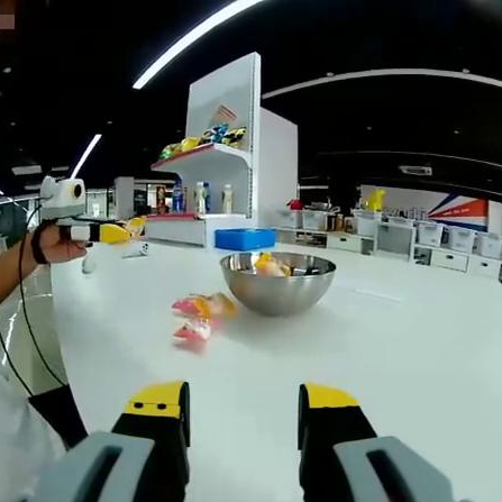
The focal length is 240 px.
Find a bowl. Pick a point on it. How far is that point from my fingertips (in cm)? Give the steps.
Where the fingertips would meet: at (268, 367), depth ~ 12.8 cm
Bowl: at (277, 281), depth ~ 31.6 cm
Forward = object depth - fingertip depth = 31.6 - 12.8 = 18.8 cm
Right of the fingertips ~ 2.8 cm
Down from the fingertips ~ -4.1 cm
Straight-line distance = sqrt(forward**2 + right**2 + down**2) = sqrt(18.8**2 + 2.8**2 + (-4.1)**2) = 19.4 cm
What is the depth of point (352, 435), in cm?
6.1
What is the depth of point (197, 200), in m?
1.19
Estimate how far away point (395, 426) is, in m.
0.15
